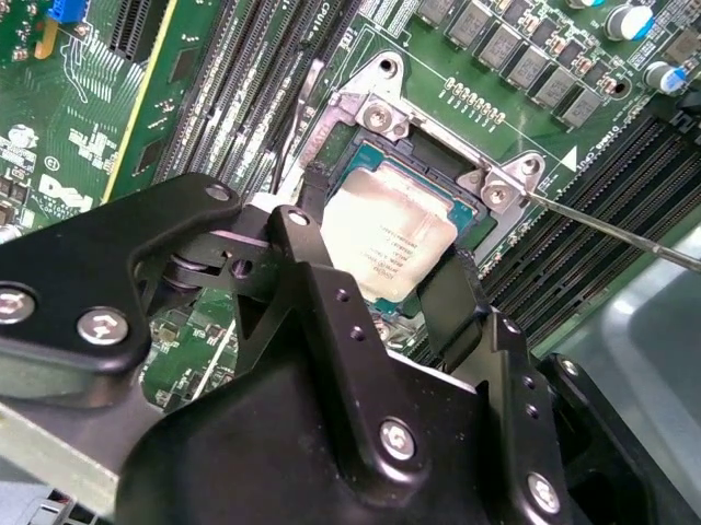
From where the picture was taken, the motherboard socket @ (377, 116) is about 5.1in away.
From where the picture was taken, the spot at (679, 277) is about 5.9in away.
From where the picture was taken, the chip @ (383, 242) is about 5.8in away.
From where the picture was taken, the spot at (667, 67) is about 4.7in away.
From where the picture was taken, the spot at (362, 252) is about 5.9in away.
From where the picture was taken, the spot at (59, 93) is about 5.4in away.
